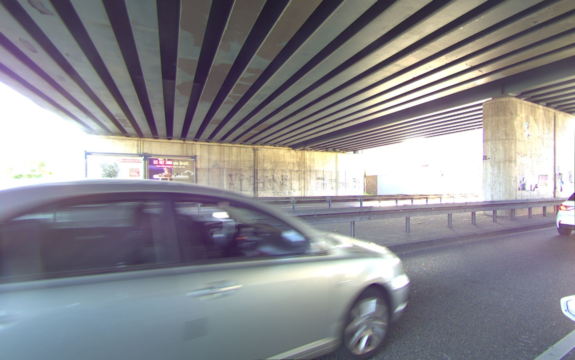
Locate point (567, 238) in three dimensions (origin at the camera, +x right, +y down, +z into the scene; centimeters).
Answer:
(762, 147, 807)

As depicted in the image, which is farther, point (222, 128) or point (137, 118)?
point (222, 128)

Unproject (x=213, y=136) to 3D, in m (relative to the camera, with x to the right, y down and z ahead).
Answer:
(-6.43, -3.69, 25.06)

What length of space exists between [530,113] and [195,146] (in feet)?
72.3

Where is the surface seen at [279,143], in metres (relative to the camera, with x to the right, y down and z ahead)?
(-0.99, -3.75, 30.08)

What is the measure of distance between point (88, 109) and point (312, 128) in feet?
44.8

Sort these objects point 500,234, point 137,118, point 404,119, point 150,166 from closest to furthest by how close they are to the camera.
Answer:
point 500,234
point 137,118
point 404,119
point 150,166

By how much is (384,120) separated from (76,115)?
737 inches

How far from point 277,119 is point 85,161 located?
45.6 feet

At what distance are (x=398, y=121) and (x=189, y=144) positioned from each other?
16393 millimetres

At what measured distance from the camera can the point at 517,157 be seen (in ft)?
40.6

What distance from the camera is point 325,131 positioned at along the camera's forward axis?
2697cm

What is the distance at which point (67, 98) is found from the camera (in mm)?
13666

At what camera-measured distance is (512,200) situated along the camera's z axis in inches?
414

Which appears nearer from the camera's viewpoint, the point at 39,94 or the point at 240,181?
the point at 39,94

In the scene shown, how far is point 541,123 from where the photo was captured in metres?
13.6

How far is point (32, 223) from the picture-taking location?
241cm

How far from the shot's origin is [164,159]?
77.3ft

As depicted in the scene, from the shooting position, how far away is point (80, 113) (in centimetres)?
1641

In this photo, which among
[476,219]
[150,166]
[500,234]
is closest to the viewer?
[500,234]

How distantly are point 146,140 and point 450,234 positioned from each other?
72.5ft

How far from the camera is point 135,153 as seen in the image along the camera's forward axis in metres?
22.5

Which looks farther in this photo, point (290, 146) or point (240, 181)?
point (290, 146)
